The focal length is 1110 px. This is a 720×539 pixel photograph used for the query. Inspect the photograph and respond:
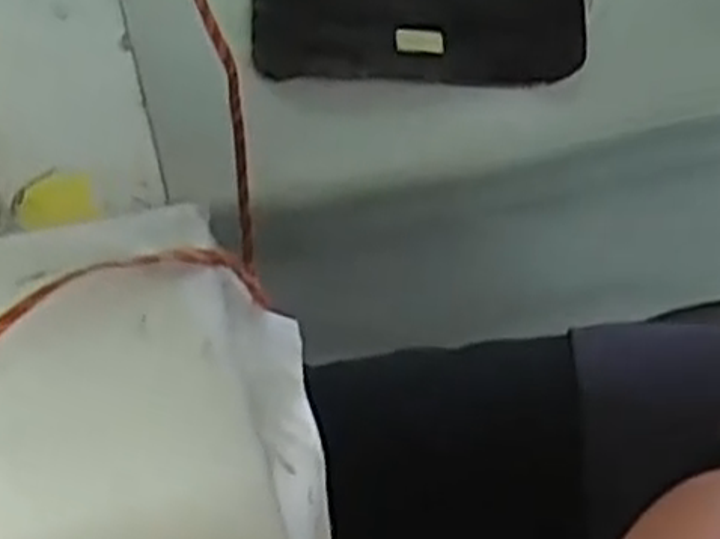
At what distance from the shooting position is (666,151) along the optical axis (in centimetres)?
68.8

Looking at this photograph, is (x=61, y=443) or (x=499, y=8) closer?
(x=61, y=443)

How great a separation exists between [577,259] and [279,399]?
1.409 feet

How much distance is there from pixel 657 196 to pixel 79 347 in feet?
1.66

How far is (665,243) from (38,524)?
60.3 cm

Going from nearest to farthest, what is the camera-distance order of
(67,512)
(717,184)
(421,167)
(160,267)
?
(67,512)
(160,267)
(421,167)
(717,184)

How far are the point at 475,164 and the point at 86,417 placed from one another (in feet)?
1.25

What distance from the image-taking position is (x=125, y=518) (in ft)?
0.96

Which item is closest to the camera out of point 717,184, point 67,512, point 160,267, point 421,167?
point 67,512

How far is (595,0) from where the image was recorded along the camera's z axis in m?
0.70

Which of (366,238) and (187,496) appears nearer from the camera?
(187,496)

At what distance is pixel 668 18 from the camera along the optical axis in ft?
2.34

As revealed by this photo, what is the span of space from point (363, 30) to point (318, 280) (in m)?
0.15

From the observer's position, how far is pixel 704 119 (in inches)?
26.11

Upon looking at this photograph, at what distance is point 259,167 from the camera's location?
611 millimetres

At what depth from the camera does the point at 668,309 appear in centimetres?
89.4

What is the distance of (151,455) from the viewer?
0.30 metres

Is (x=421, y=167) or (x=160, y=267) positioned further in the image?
(x=421, y=167)

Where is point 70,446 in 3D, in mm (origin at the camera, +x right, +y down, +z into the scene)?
(-79, 48, 302)

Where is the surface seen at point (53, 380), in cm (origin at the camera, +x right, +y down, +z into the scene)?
(-8.5, 3.1, 30.9)

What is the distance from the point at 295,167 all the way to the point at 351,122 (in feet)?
0.16

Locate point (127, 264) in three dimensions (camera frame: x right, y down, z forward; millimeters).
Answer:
(-67, -1, 324)

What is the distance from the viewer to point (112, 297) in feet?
1.05
